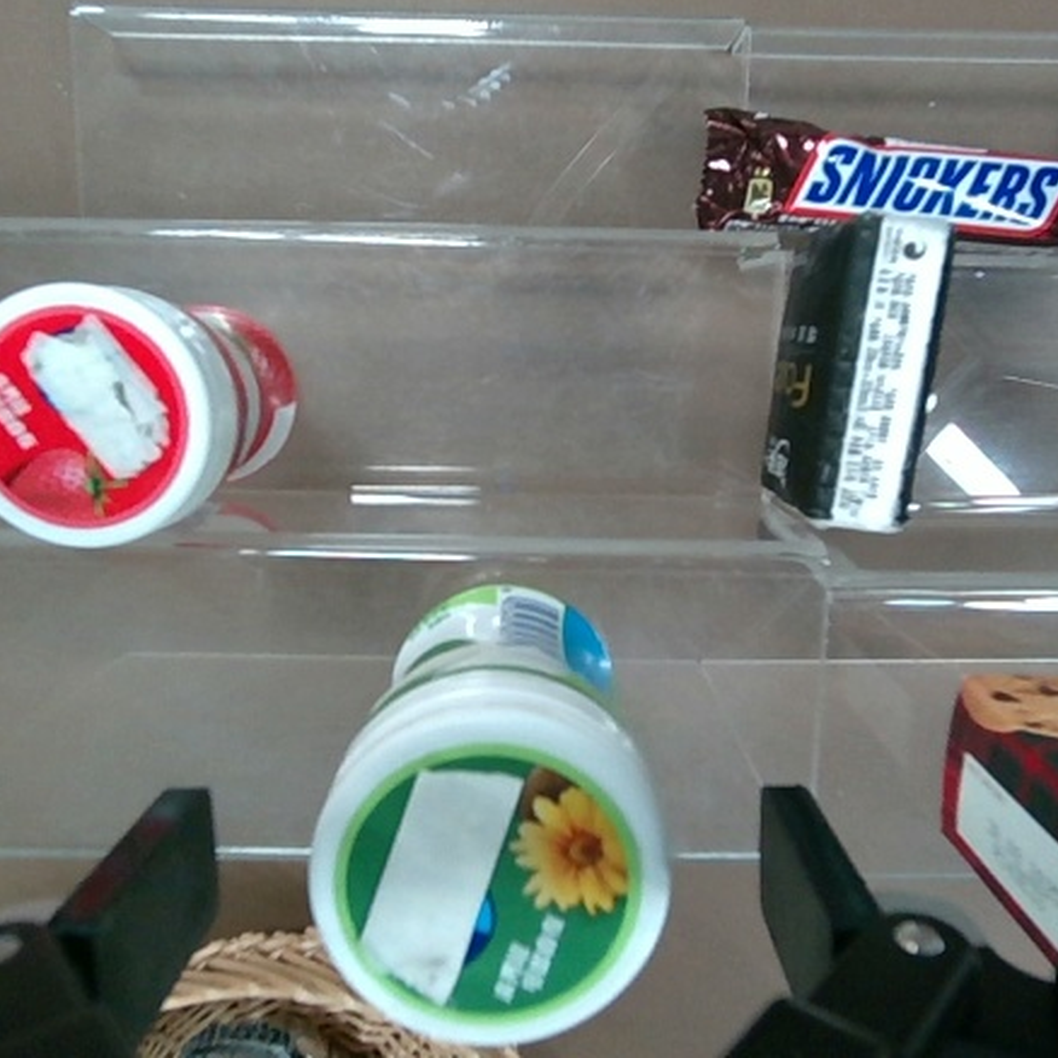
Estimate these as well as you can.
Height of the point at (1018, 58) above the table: 0.0cm.
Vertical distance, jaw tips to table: 21.3cm.
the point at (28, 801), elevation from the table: 14.8cm.
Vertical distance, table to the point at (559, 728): 23.0cm.
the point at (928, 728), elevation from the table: 14.5cm.
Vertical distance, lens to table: 36.0cm.
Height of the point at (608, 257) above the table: 8.0cm.
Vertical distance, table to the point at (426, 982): 23.3cm.
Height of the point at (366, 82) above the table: 0.0cm.
